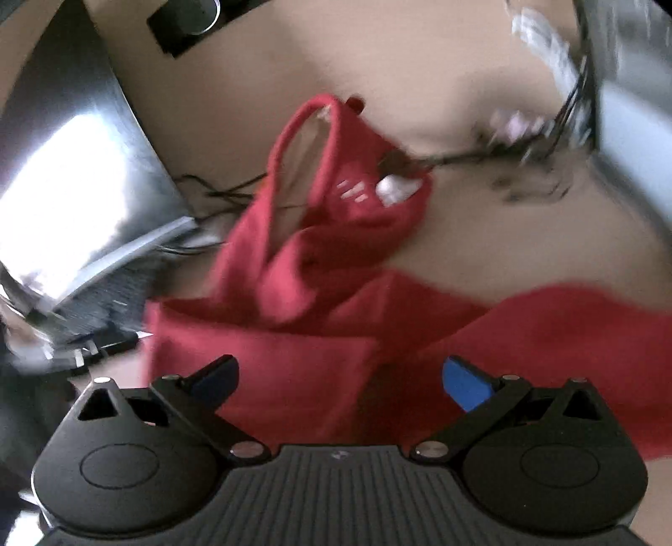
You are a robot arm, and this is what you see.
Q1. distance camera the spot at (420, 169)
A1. 29.6 centimeters

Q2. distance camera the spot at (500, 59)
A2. 28.3 centimeters

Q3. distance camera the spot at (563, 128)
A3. 30.5 centimeters

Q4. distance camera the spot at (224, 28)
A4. 28.0 centimeters

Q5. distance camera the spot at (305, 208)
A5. 29.3 centimeters

